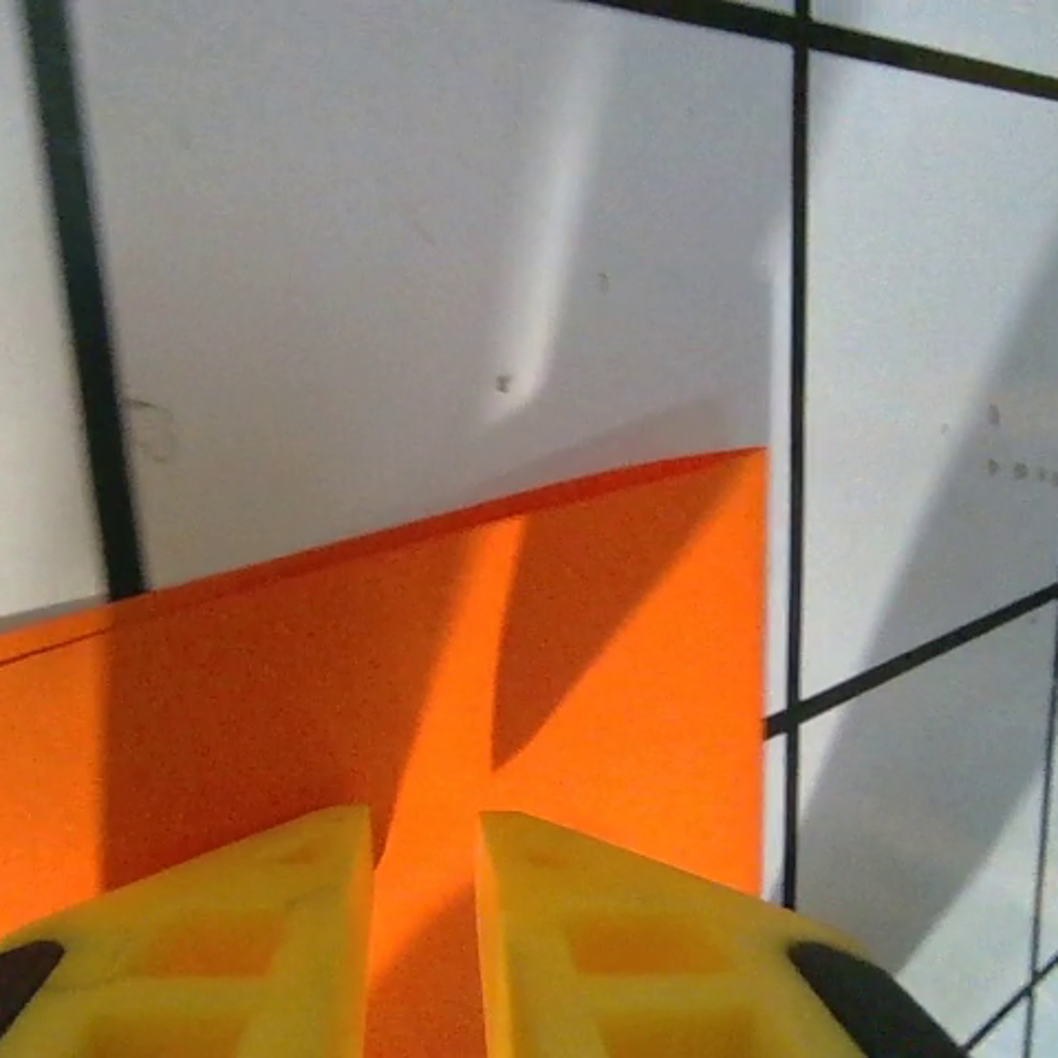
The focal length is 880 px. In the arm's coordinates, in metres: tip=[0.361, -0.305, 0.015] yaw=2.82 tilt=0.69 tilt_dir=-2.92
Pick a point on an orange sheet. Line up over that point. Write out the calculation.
Orange sheet: at (547, 651)
Where the gripper would land: (406, 841)
Offset right in the image ~ 0.019 m
Offset up in the image ~ 0.019 m
Image right, in the arm's axes = (cos(yaw), sin(yaw)) = (cos(2.82), sin(2.82)) = (-0.949, 0.316)
Image up, in the arm's axes = (-sin(yaw), cos(yaw)) = (-0.316, -0.949)
Move = offset right * image right + offset up * image up = 0.019 * (-0.949, 0.316) + 0.019 * (-0.316, -0.949) = (-0.024, -0.012) m
New position = tip + move = (0.361, -0.305) + (-0.024, -0.012) = (0.337, -0.317) m
Distance to move = sqrt((-0.024)**2 + (-0.012)**2) = 0.027 m
Lined up before the move (within 0.02 m)? 0.027 >= 0.02, so no
